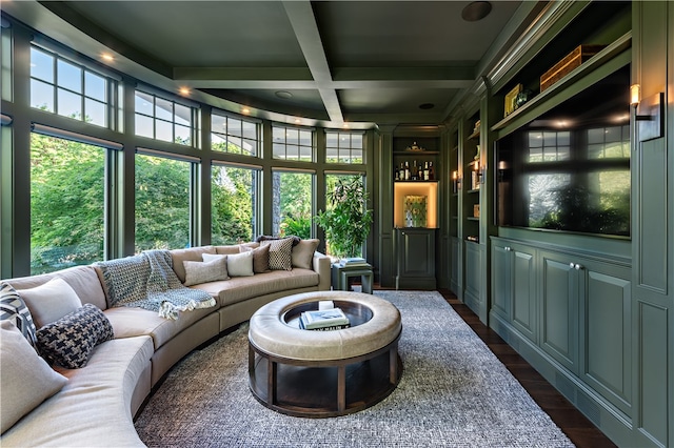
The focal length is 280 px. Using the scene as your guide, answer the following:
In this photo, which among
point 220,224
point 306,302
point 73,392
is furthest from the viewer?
point 220,224

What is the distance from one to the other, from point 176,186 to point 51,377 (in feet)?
9.81

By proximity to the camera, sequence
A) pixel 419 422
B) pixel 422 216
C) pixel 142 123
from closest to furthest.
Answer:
pixel 419 422, pixel 142 123, pixel 422 216

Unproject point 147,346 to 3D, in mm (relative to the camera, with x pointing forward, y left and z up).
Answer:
(1902, 1268, -823)

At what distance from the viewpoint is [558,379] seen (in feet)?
6.88

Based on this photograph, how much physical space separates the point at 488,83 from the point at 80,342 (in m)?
4.21

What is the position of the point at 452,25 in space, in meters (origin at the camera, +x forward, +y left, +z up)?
(2.58, -1.05, 1.81)

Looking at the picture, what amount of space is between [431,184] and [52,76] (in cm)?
510

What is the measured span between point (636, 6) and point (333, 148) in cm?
417

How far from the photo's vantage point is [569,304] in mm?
2021

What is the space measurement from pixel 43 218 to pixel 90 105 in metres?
1.24

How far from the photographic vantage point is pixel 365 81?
3.37 meters

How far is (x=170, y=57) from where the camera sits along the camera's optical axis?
3.17 metres

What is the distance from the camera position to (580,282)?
6.26 ft

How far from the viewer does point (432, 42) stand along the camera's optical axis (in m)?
2.85

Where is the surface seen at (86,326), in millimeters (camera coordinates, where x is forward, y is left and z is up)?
(1701, 1500, -616)

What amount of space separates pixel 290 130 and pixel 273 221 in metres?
1.63

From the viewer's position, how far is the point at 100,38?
8.66ft

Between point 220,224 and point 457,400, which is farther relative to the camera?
point 220,224

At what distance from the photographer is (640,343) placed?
147cm

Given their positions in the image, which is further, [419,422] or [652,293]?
[419,422]

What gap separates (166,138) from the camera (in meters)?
3.70

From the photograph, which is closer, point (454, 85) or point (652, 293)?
point (652, 293)
